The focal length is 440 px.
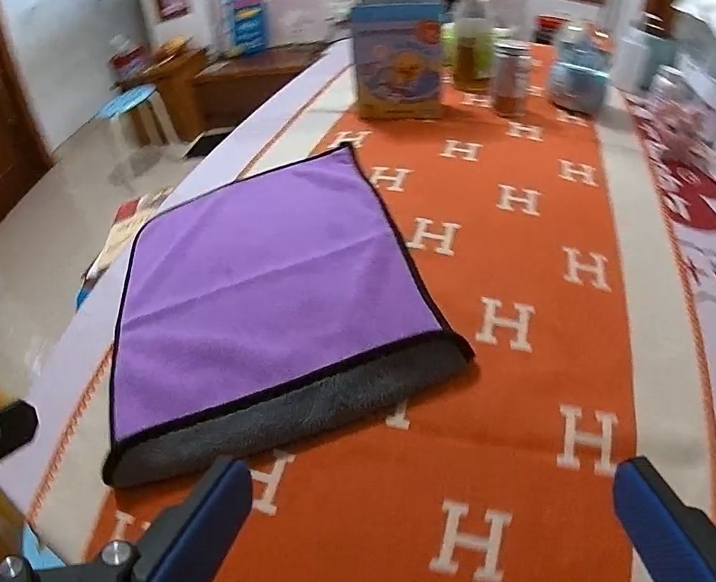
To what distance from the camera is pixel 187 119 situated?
230.3 centimetres

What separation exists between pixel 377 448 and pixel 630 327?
232mm

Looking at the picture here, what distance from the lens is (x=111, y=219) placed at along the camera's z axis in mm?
1977

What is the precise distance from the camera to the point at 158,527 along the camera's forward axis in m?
0.079

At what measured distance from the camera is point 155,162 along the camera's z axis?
7.551ft

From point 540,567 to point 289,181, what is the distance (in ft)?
1.494

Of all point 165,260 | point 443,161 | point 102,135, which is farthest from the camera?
point 102,135

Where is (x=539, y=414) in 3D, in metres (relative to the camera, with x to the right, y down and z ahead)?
(0.125, 0.086, 0.278)

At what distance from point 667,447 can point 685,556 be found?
9.69 inches

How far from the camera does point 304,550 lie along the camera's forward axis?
0.782 feet

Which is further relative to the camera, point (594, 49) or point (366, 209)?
point (594, 49)

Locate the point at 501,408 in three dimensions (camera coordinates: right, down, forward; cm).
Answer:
(9.9, 8.2, 28.7)

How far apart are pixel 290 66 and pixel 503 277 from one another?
207.1 cm

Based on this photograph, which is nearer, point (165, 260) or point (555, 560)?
point (555, 560)

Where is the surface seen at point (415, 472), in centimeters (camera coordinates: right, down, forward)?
(3.5, 11.7, 26.5)

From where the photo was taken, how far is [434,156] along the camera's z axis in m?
0.519

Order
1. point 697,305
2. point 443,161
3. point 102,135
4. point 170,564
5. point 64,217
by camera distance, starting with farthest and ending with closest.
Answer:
point 102,135
point 64,217
point 443,161
point 697,305
point 170,564

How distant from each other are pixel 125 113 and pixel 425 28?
103.36 inches

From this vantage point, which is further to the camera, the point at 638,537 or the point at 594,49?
the point at 594,49

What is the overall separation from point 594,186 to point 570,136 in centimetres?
12.9

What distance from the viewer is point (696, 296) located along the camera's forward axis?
0.328 meters

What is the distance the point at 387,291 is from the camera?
0.369 metres

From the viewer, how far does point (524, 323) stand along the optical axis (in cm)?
33.3
